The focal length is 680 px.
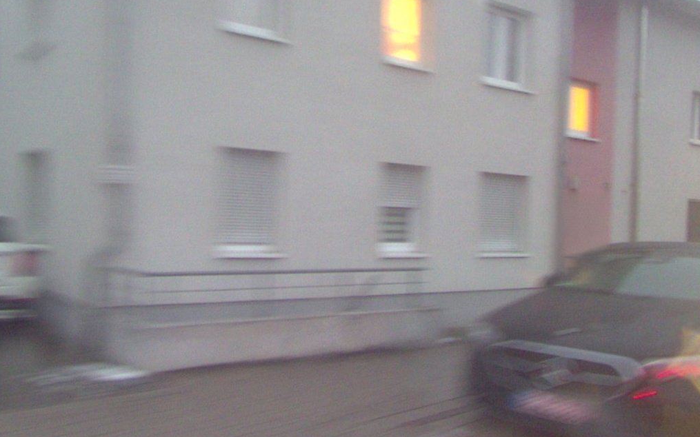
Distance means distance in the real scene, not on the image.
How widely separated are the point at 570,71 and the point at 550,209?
2.94 m

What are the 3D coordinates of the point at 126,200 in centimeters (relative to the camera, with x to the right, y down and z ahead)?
(-246, -20, 727)

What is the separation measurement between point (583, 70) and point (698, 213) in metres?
7.59

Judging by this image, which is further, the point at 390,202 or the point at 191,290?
the point at 390,202

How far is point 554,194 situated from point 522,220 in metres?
0.81

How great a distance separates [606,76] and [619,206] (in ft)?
11.2

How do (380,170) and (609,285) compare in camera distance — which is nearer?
(609,285)

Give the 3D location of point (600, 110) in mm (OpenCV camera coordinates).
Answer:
(4944, -2078, 14826)

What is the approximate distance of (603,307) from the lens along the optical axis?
17.9 ft

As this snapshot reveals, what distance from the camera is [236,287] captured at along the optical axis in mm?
8522

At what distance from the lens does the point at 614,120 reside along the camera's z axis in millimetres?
15062

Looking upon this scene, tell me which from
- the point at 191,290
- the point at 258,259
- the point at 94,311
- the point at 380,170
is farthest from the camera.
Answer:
the point at 380,170

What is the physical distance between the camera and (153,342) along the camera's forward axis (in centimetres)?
646

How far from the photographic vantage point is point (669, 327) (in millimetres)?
5068

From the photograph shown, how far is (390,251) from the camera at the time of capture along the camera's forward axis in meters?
10.2

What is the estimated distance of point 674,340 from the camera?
4.77 meters

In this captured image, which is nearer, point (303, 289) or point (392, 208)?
point (303, 289)

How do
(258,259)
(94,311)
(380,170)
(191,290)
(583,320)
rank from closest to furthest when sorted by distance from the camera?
(583,320) < (94,311) < (191,290) < (258,259) < (380,170)

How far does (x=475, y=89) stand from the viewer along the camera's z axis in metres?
11.4

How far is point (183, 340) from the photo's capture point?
6.69m

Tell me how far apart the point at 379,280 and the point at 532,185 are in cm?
491

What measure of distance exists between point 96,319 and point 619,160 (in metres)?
13.4

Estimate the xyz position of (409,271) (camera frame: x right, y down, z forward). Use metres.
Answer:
(0.85, 0.77, 10.52)
